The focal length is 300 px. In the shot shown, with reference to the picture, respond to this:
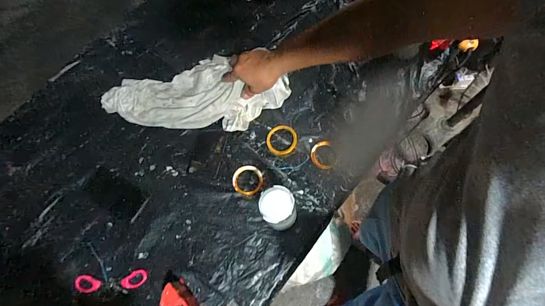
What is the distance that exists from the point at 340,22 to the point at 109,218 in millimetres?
637

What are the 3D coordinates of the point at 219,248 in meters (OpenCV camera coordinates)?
(-0.111, 0.204, 0.642)

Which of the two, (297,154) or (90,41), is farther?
(90,41)

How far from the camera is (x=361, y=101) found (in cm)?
73.5

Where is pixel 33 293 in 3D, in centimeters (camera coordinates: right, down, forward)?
(-49.4, 29.1, 63.8)

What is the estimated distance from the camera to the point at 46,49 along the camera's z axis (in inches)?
32.87

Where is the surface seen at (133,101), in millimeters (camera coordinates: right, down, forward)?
(-338, -125, 740)

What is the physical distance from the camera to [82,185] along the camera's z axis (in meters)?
0.723

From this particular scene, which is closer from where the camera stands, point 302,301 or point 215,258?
point 215,258

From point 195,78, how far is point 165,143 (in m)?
0.176

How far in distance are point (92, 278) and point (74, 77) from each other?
0.534 metres

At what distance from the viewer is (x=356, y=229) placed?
1.210 m

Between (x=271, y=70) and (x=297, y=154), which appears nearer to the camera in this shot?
(x=271, y=70)

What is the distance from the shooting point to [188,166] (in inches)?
28.12

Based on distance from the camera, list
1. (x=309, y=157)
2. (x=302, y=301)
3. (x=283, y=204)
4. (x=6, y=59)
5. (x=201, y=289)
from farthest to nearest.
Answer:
1. (x=302, y=301)
2. (x=6, y=59)
3. (x=309, y=157)
4. (x=201, y=289)
5. (x=283, y=204)

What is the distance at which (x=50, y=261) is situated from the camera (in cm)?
66.2

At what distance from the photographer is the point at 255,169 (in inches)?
27.28

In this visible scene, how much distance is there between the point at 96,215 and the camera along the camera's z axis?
27.49 inches

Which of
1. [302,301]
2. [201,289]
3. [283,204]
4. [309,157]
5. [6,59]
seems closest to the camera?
[283,204]

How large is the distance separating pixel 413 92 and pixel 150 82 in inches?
25.94

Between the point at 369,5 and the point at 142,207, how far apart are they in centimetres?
61.3

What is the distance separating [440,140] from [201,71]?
106.4 cm

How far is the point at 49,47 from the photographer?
83.3 centimetres
